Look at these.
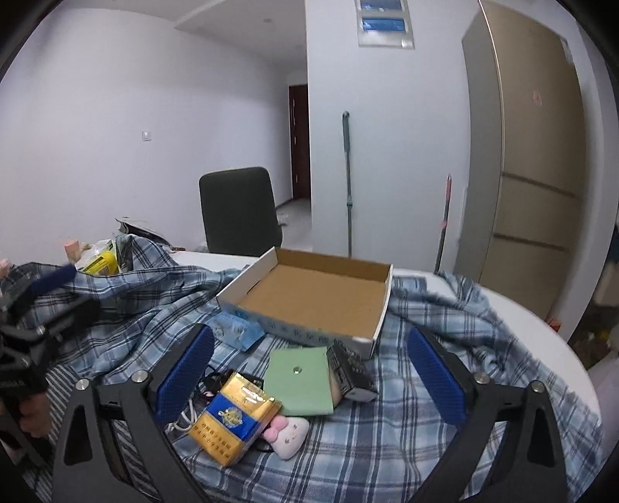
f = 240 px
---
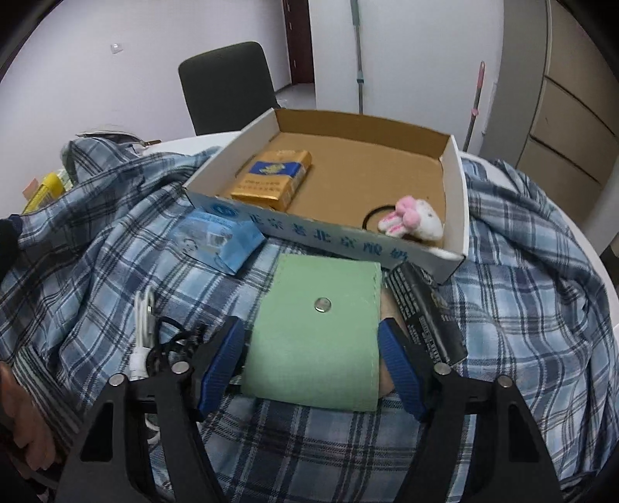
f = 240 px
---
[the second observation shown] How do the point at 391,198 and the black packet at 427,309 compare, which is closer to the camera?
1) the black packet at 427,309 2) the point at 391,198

1) the black packet at 427,309

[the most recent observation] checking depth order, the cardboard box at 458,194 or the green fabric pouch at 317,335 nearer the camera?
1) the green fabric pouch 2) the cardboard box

1) the green fabric pouch

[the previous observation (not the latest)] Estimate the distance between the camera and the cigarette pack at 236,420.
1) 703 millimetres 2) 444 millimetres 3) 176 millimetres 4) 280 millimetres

3) 176 millimetres

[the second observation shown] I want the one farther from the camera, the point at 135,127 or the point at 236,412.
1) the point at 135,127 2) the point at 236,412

1) the point at 135,127

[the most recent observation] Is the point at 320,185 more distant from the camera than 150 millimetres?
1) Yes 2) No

1) Yes

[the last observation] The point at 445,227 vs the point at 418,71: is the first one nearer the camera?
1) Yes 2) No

1) Yes

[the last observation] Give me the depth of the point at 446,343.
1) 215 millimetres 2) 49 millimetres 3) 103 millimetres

3) 103 millimetres

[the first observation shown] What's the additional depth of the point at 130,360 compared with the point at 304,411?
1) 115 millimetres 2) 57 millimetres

2) 57 millimetres

